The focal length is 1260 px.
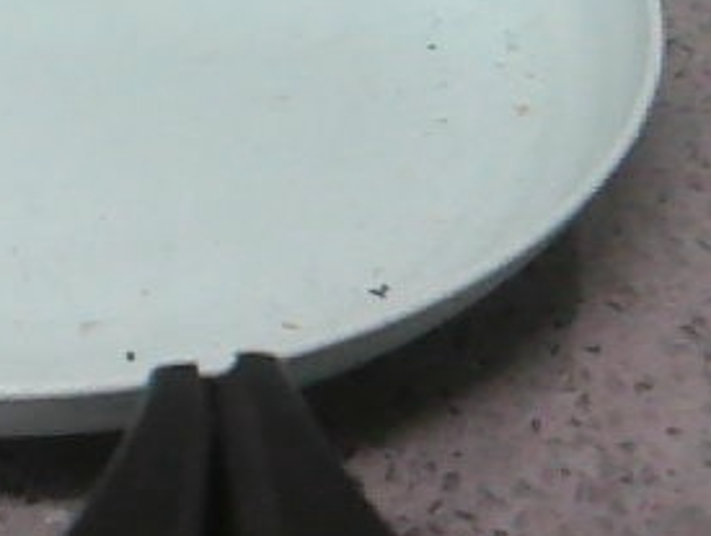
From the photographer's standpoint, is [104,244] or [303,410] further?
[104,244]

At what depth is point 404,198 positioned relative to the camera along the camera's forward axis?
20.9cm

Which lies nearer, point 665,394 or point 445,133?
point 665,394

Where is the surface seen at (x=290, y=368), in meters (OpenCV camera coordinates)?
(-0.008, 0.012, 0.154)

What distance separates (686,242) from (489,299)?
0.038 m

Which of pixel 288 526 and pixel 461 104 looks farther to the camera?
pixel 461 104

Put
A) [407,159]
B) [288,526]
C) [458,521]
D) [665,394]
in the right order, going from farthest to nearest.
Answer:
1. [407,159]
2. [665,394]
3. [458,521]
4. [288,526]

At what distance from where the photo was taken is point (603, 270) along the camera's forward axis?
0.209 metres

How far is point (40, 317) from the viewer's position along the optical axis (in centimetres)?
18.2

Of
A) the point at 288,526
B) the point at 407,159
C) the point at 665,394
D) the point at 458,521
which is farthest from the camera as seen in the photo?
the point at 407,159

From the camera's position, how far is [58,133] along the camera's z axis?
211 millimetres

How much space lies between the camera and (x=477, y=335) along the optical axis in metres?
0.195

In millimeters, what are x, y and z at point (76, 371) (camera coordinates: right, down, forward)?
(-39, 14, 176)

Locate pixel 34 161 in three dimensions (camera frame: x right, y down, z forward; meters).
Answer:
(-0.053, -0.017, 0.205)

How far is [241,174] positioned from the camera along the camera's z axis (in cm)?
20.9

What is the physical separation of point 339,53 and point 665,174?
62 millimetres

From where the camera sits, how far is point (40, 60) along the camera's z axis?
0.224 metres

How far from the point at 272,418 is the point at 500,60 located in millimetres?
146

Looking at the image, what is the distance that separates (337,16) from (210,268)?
74 millimetres

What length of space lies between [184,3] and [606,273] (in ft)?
0.313

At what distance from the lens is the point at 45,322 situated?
181 millimetres

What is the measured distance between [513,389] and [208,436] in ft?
0.315

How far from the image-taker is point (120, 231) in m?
0.196
